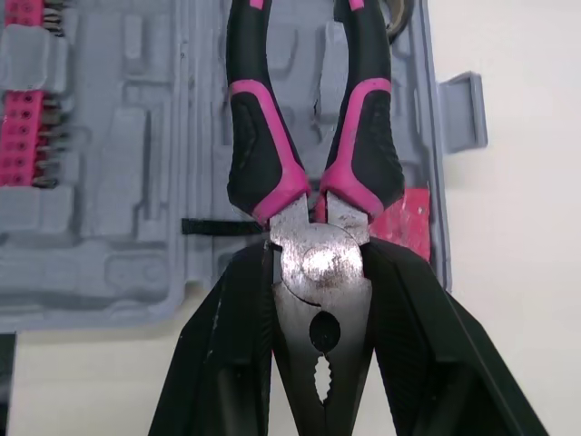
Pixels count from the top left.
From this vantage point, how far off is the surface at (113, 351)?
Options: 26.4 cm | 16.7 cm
16.7 cm
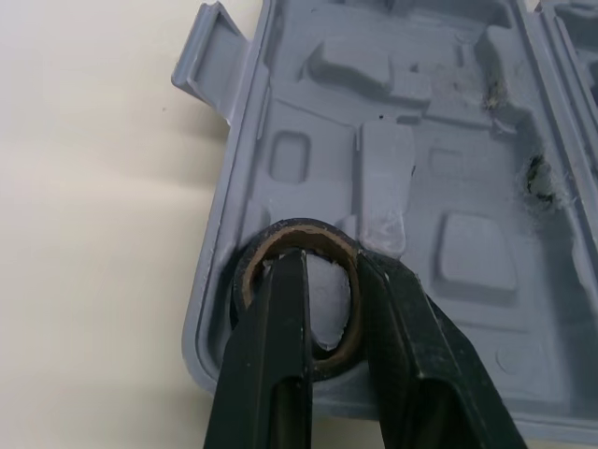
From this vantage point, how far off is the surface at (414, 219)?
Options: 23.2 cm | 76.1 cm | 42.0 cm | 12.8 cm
12.8 cm
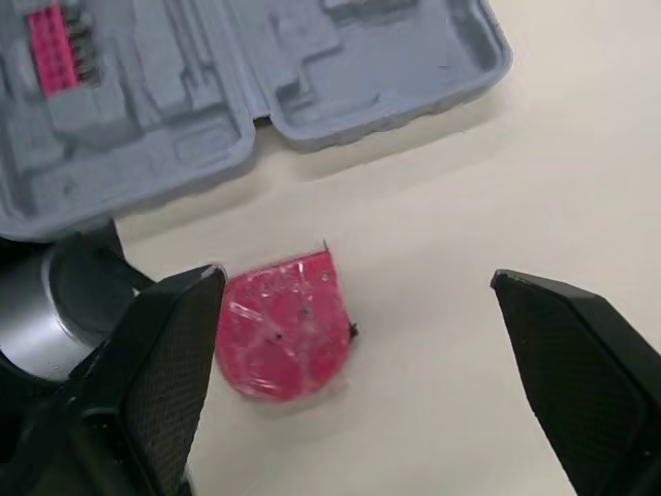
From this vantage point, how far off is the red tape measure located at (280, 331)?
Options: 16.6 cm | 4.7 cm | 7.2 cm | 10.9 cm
16.6 cm
